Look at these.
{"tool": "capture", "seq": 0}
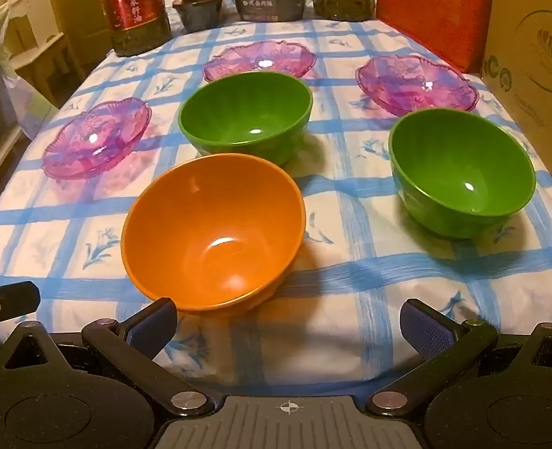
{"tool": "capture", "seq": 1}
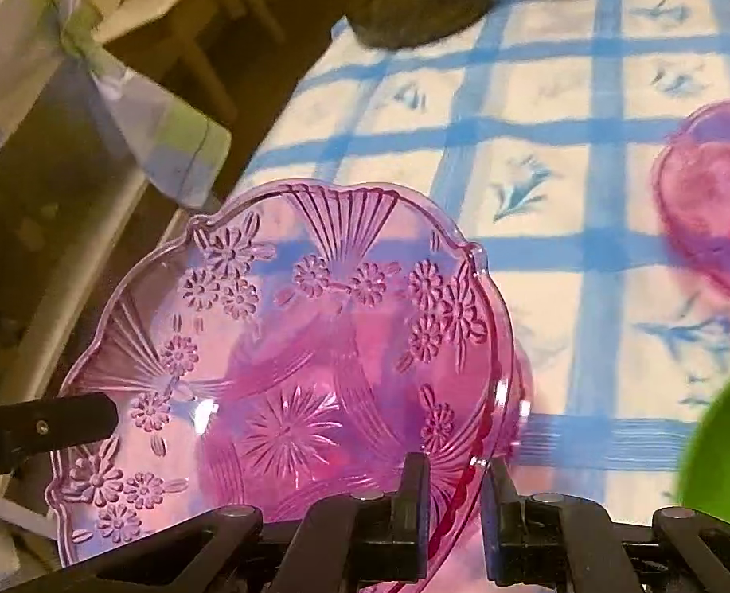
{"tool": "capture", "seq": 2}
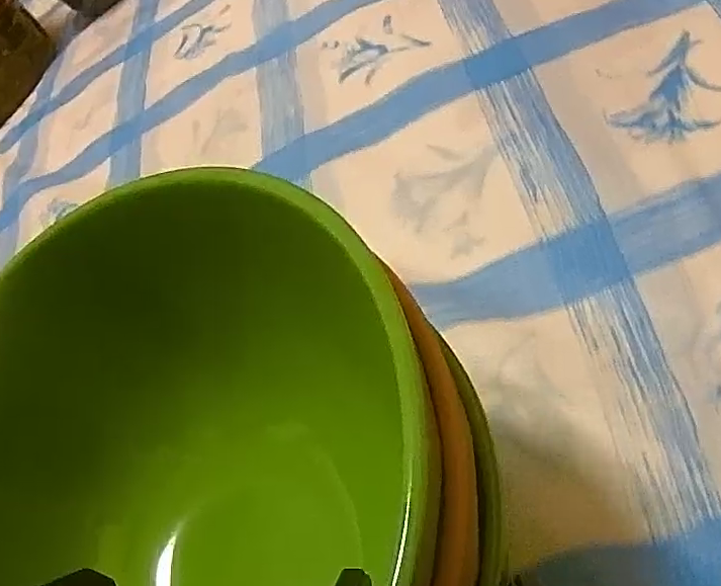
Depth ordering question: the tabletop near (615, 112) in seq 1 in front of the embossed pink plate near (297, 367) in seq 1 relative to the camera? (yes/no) no
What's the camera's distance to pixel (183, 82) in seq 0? roughly 56.5 centimetres
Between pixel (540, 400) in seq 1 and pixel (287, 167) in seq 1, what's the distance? roughly 31.4 centimetres
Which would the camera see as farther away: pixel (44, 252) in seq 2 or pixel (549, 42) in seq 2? pixel (549, 42) in seq 2
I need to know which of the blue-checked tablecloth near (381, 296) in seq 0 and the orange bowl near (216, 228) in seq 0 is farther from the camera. the orange bowl
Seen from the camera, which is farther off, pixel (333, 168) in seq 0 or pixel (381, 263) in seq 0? pixel (333, 168) in seq 0
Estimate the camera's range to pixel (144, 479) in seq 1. roughly 20.0 centimetres
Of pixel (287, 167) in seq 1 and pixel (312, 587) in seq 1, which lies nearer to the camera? pixel (312, 587) in seq 1
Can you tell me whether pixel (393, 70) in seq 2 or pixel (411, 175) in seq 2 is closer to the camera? pixel (411, 175) in seq 2
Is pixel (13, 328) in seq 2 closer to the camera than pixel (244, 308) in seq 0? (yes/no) yes
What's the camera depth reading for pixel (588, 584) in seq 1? roughly 6.3 centimetres
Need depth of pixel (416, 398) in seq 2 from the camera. roughly 10.7 centimetres
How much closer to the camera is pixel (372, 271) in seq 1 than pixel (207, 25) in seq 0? 53.8 centimetres
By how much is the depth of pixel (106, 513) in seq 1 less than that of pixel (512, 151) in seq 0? 10.1 centimetres
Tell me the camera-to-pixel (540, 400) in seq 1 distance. roughly 29.9 centimetres
